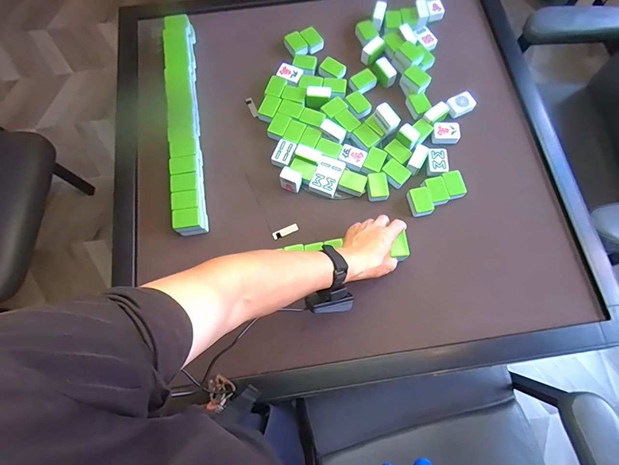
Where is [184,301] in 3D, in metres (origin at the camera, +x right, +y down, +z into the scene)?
(-0.105, 0.058, 0.294)

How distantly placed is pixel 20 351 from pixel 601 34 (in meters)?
1.25

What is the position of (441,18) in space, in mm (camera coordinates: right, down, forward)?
(303, -491, 802)

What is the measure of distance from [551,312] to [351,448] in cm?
52.6

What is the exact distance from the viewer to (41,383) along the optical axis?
0.518 feet

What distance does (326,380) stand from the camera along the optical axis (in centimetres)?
60.3

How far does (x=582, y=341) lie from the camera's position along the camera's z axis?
611 mm

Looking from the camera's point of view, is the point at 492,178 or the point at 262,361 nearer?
the point at 262,361

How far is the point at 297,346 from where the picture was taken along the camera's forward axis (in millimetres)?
647

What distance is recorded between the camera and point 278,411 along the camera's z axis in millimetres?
614

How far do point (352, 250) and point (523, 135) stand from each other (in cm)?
50.9

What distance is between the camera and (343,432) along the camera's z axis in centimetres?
80.1

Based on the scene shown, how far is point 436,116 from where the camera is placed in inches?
28.01

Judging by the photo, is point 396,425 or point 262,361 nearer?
point 262,361

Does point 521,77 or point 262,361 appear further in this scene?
point 521,77

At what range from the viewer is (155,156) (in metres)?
0.71

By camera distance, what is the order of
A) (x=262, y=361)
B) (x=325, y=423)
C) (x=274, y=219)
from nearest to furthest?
(x=262, y=361), (x=274, y=219), (x=325, y=423)

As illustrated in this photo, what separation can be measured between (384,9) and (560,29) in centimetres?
46.3

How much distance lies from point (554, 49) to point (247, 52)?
142.5 cm

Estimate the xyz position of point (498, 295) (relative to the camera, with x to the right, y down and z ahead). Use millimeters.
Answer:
(361, 120, 666)

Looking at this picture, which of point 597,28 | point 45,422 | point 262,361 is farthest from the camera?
point 597,28

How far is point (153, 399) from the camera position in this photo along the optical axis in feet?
0.78

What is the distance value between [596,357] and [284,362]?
4.063ft
